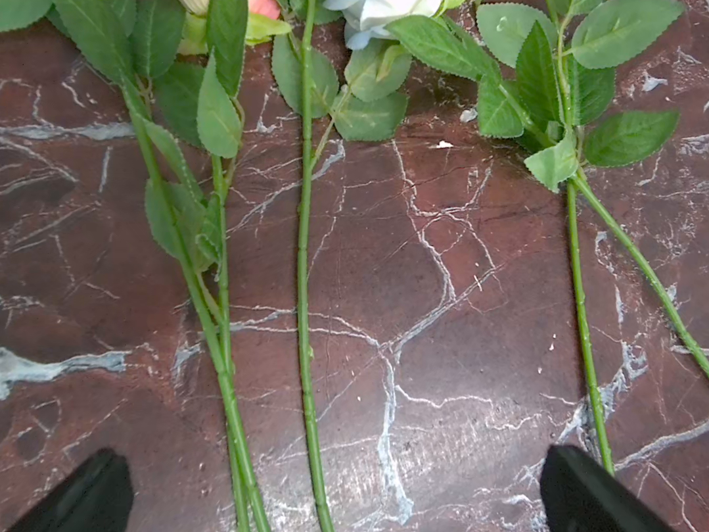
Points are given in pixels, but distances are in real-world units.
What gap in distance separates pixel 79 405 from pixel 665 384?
13.43 inches

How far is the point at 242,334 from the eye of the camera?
225mm

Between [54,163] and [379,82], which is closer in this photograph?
[54,163]

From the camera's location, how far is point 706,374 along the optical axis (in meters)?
0.311

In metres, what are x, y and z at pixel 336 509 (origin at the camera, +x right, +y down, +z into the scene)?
(-0.010, 0.113, 0.235)

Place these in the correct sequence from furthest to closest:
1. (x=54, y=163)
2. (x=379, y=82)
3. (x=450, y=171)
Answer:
(x=450, y=171)
(x=379, y=82)
(x=54, y=163)

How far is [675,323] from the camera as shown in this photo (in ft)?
1.005

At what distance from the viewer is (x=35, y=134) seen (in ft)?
0.654

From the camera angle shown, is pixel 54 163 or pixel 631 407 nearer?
pixel 54 163

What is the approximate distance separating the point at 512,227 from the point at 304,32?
0.541 feet

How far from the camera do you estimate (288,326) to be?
23.2 centimetres

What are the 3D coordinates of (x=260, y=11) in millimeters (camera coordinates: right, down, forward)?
(-48, -122, 211)

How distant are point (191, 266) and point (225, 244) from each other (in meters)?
0.019

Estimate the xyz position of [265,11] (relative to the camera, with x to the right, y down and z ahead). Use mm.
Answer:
(-46, -122, 213)

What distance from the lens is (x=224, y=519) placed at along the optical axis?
219 millimetres

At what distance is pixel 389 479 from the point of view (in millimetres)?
244

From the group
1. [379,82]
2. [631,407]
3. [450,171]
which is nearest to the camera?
[379,82]

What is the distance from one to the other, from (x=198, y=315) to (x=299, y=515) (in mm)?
104

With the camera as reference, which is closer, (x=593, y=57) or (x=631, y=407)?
(x=593, y=57)

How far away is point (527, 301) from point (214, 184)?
0.194 m

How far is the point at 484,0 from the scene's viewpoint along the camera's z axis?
0.284 meters

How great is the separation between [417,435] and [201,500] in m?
0.112

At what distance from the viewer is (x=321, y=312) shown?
23.8cm
